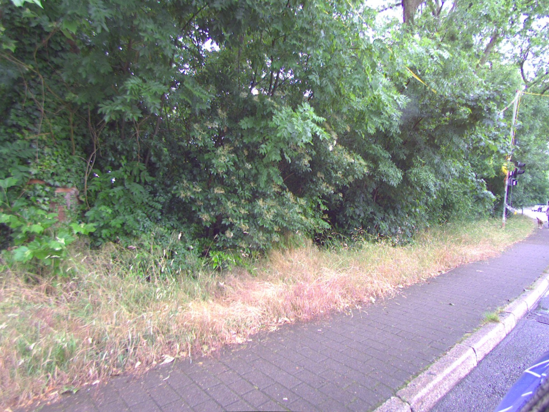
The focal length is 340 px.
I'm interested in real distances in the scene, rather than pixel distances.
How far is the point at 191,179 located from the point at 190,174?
6 centimetres

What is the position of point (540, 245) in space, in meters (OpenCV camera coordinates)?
(8.83, 1.25, 11.67)

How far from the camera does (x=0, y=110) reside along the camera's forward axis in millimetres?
3705

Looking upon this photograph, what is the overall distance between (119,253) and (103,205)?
2.06ft

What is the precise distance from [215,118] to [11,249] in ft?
8.46

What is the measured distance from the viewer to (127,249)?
3.78m

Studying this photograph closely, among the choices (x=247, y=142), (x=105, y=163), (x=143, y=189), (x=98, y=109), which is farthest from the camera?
(x=247, y=142)

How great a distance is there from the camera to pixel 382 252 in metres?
6.17

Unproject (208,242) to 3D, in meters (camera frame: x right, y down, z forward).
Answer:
(-1.02, 0.54, 5.23)

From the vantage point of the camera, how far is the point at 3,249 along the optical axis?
3.45m

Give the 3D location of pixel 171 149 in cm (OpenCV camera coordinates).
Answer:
(-142, -75, 465)

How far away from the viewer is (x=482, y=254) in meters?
8.83

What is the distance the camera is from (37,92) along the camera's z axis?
12.4ft

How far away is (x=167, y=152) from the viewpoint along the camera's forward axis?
13.8 feet

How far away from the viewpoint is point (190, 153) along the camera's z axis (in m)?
4.76

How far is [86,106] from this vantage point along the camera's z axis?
12.2ft

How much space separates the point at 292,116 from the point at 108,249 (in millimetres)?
2683

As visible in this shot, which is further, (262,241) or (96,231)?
(262,241)

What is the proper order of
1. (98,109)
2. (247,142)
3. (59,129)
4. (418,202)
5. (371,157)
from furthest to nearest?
(418,202), (371,157), (247,142), (59,129), (98,109)

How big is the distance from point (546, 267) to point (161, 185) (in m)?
7.91

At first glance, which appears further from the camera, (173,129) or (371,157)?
(371,157)

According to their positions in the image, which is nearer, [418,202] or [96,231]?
[96,231]

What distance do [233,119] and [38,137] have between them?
2356 millimetres
